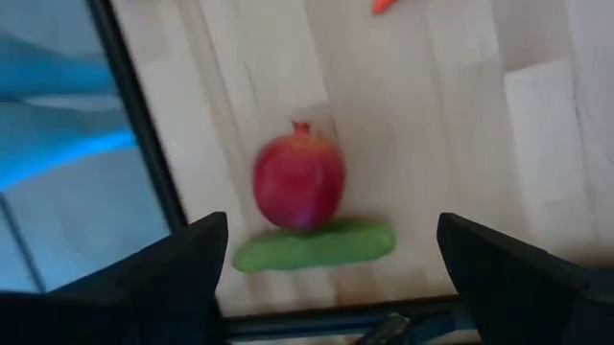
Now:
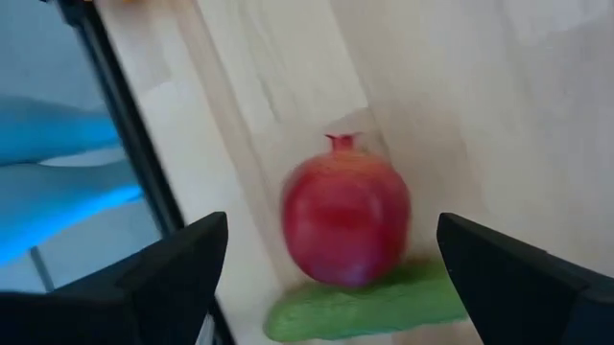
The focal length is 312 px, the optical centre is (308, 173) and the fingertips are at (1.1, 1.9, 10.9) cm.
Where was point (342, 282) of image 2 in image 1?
[294, 229]
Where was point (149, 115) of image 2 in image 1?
[147, 84]
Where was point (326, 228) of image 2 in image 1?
[286, 189]
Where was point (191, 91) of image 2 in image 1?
[186, 69]
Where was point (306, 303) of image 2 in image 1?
[265, 243]
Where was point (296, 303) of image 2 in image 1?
[258, 243]
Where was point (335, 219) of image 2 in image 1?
[293, 184]
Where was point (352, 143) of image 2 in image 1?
[309, 129]
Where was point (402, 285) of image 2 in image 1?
[336, 233]
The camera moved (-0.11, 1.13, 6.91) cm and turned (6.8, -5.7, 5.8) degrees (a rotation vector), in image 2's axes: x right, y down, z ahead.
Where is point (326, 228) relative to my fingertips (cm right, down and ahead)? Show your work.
Same point in image 1: (286, 189)
Lens distortion: small
With the camera's turn undone = (286, 189) rotated by (-6.8, 5.7, -5.8) degrees = (321, 227)
Shift in x = 321 − 326 = -5 px, too small to triangulate
Depth by eye ≈ 16.5 cm
Right of the camera = (x − centre x) × depth ÷ focal length = (326 − 308) × 16.5 ÷ 312 = 1.0 cm
Down from the camera = (y − centre y) × depth ÷ focal length = (228 − 173) × 16.5 ÷ 312 = 2.9 cm
From the fingertips = (right, down, depth) − fingertips = (1.0, 2.9, 16.5) − (1.1, 1.9, 10.9) = (-0.1, 1.0, 5.6) cm
Would closing now pinch that exact spot? no
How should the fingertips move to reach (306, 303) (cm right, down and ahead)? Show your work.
Same point in image 1: (265, 243)
Lens distortion: small
With the camera's turn undone = (265, 243) rotated by (-6.8, 5.7, -5.8) degrees = (305, 285)
Shift in y = 285 − 303 = -18 px
Pixels from centre = 285 − 173 = 112 px
Depth = (focal length × move down − pixels from centre × move ahead) ÷ shift = (312 × 1.13 − 112 × 6.91) ÷ (-18) = (352.56 − 773.92) ÷ (-18) = -421.36 ÷ (-18) = 23.4 cm
Right of the camera = (x − centre x) × depth ÷ focal length = (306 − 308) × 23.4 ÷ 312 = -0.1 cm
Down from the camera = (y − centre y) × depth ÷ focal length = (303 − 173) × 23.4 ÷ 312 = 9.8 cm
From the fingertips = (right, down, depth) − fingertips = (-0.1, 9.8, 23.4) − (1.1, 1.9, 10.9) = (-1.2, 7.9, 12.5) cm
Would closing now pinch that exact spot? no
